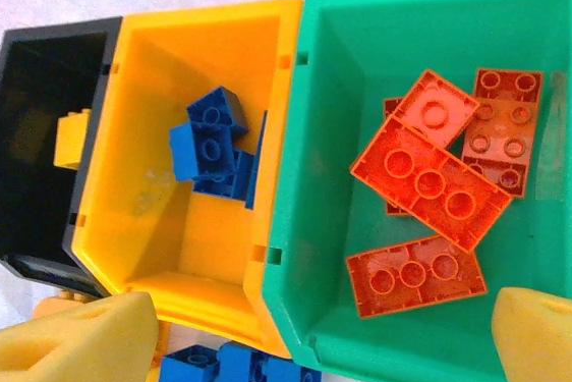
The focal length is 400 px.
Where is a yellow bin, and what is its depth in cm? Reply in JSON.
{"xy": [162, 239], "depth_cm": 26.5}
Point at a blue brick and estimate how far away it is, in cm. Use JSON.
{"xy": [189, 370], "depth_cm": 23.2}
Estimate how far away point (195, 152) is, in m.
0.228
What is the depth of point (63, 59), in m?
0.306
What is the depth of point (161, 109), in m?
0.257
